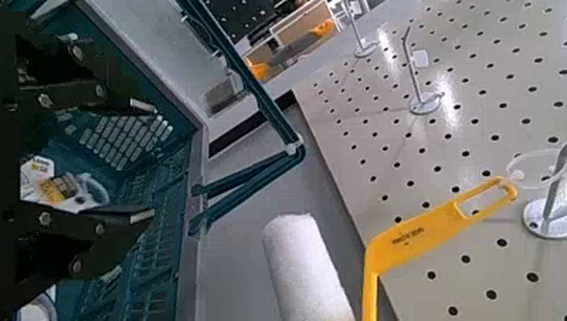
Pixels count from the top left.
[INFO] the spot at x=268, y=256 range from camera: 21cm.
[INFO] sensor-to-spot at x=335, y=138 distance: 40cm.
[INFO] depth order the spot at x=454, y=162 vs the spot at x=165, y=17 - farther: The spot at x=165, y=17.
